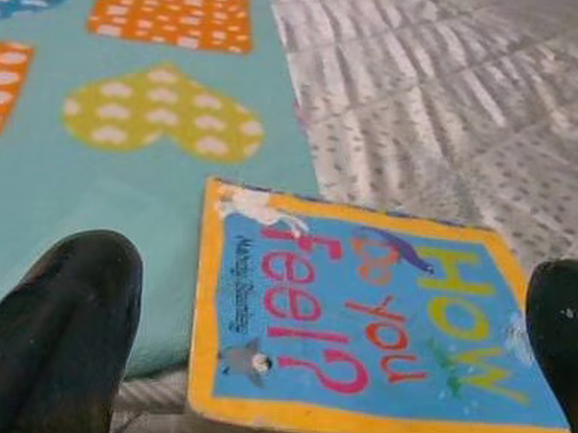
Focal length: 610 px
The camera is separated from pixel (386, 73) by 532 millimeters.
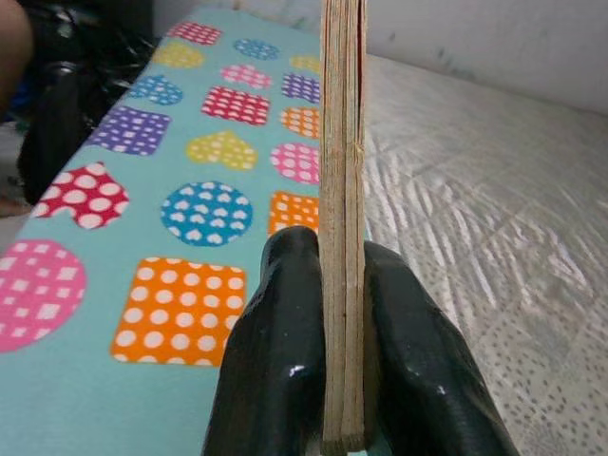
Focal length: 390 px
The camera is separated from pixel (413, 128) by 939 millimeters.
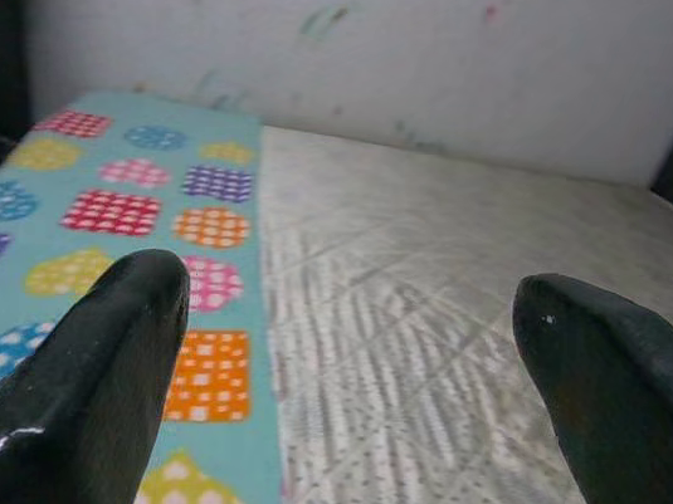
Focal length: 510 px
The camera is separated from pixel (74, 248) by 689 millimeters.
